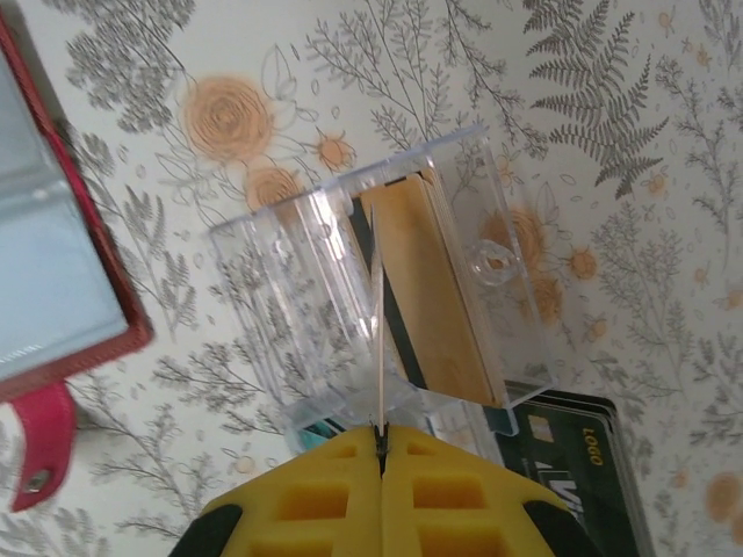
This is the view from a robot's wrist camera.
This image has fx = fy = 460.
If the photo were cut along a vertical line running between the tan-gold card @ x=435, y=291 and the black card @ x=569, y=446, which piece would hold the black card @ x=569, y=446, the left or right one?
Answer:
right
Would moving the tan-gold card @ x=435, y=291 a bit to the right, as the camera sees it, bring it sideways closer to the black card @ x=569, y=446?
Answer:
yes
